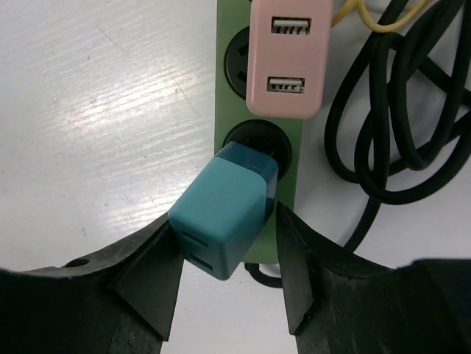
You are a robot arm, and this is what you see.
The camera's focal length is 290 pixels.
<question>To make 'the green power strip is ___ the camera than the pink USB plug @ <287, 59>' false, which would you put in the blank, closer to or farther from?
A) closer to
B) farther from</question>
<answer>A) closer to</answer>
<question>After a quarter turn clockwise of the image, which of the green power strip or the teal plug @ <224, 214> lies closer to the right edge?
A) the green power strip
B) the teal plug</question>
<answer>A) the green power strip</answer>
